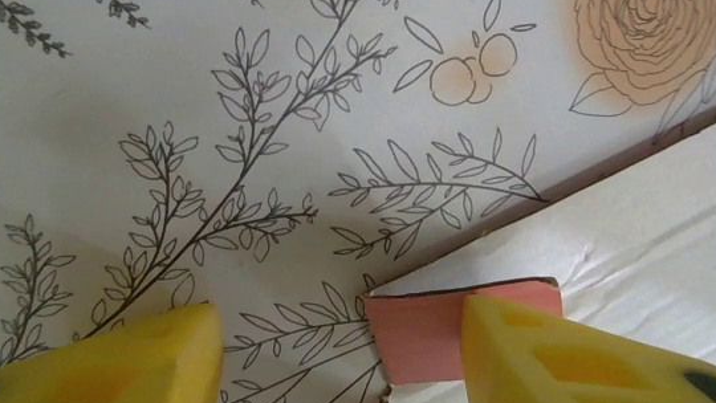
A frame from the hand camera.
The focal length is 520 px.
[request] Measure how far the creased whitish sheet located at (352, 40) is from the gripper's fingertips. Measure in millimetres. Answer in JSON.
[reply] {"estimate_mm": 51}
